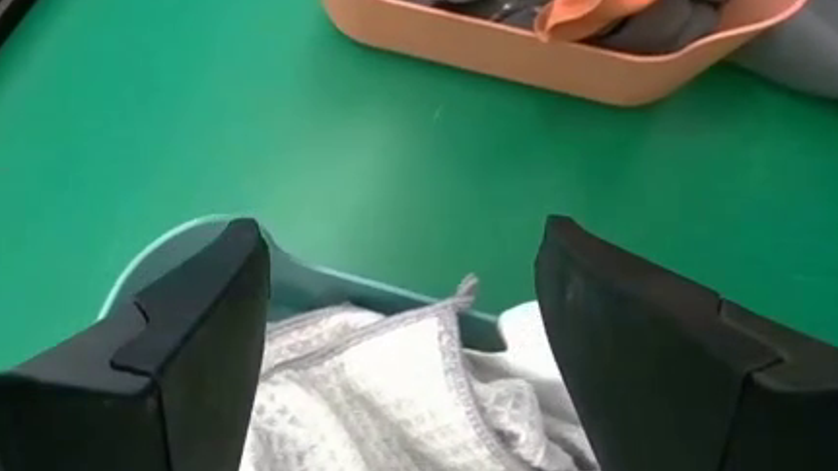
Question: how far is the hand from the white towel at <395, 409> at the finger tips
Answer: 15.4 centimeters

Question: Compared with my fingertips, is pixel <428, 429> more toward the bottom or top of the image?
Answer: bottom

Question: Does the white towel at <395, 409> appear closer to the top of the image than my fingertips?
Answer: no

